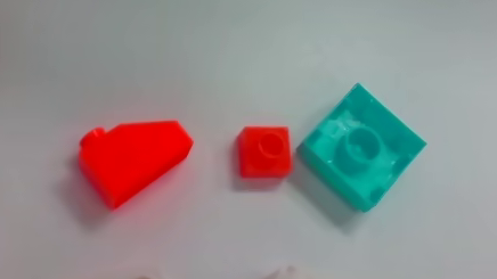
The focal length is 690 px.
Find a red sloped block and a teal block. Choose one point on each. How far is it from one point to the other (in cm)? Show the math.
Red sloped block: at (122, 159), depth ≈ 21.7 cm
Teal block: at (359, 148), depth ≈ 24.2 cm
Offset across the image ≈ 7.9 cm
Depth offset = 24.2 - 21.7 = 2.5 cm
Distance = √(offset across the image² + depth offset²) = √(7.9² + 2.5²) = 8.3 cm
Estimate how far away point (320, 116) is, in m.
0.25
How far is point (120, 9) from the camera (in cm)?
25.3
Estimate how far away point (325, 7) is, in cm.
27.0
